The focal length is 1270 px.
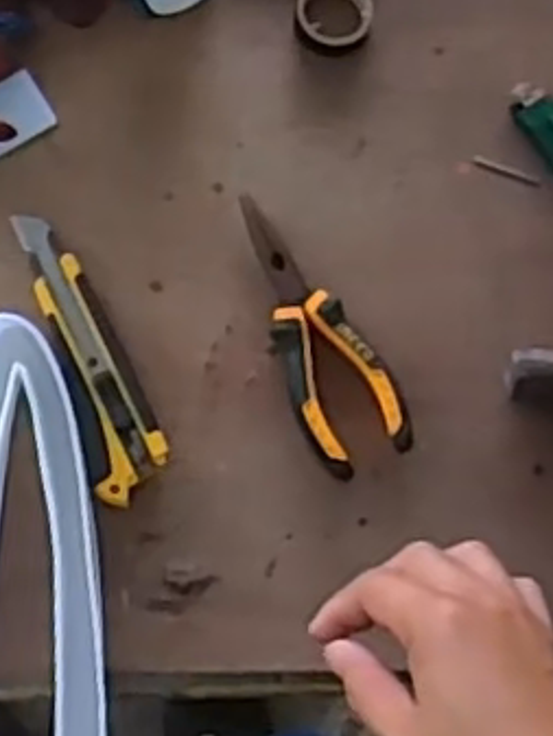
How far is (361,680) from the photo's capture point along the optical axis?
0.561 m

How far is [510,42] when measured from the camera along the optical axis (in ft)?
2.424

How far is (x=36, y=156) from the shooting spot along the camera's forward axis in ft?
2.327

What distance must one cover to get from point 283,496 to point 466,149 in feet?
0.733

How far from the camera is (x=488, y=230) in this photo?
72.4 cm

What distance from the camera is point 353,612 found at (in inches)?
22.78

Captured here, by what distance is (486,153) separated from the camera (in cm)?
73.0

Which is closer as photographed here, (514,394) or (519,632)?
(519,632)

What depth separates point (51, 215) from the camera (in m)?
0.706

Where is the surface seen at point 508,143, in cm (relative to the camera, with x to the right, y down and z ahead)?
(13.2, -12.9, 73.0)

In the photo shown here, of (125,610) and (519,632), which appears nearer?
(519,632)

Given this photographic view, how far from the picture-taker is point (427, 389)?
70.6 cm

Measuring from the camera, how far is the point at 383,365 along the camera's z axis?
70.6 cm

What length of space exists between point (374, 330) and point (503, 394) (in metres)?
0.076

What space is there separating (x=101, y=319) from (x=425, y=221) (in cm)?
19.1

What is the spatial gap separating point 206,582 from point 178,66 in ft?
0.952

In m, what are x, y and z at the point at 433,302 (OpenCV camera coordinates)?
(0.087, -0.037, 0.716)

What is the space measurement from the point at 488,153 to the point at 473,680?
32.6 cm

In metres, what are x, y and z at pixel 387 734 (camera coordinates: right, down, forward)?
(0.044, 0.146, 0.537)

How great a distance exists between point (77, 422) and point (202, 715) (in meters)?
0.787

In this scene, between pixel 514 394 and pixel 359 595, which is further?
pixel 514 394
